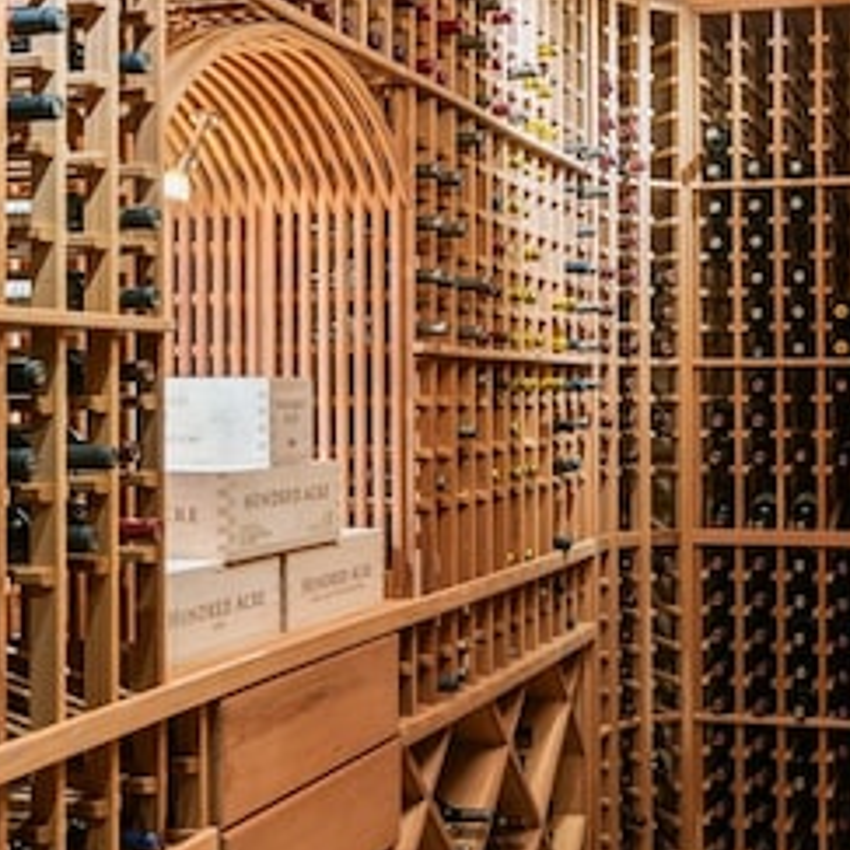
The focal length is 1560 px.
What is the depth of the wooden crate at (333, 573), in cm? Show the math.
Opposite edges: (343, 530), (342, 620)
Real span ~ 16.9 cm
Apparent span = sqrt((343 - 342)**2 + (620 - 530)**2) = 90 px
Depth = focal length * real span / apparent span = 1560 * 16.9 / 90 = 292.9 cm
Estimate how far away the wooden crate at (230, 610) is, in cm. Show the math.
Opposite edges: (175, 562), (175, 677)
Real span ~ 18.6 cm
Apparent span = 677 - 562 = 115 px
Depth = focal length * real span / apparent span = 1560 * 18.6 / 115 = 252.3 cm
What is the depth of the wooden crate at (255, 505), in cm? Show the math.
Opposite edges: (165, 521), (343, 505)
Real span ~ 29.8 cm
Apparent span = sqrt((343 - 165)**2 + (521 - 505)**2) = 179 px
Depth = focal length * real span / apparent span = 1560 * 29.8 / 179 = 259.7 cm
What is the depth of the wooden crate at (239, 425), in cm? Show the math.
Opposite edges: (163, 424), (315, 424)
Real span ~ 26.1 cm
Apparent span = 315 - 163 = 152 px
Depth = focal length * real span / apparent span = 1560 * 26.1 / 152 = 267.9 cm
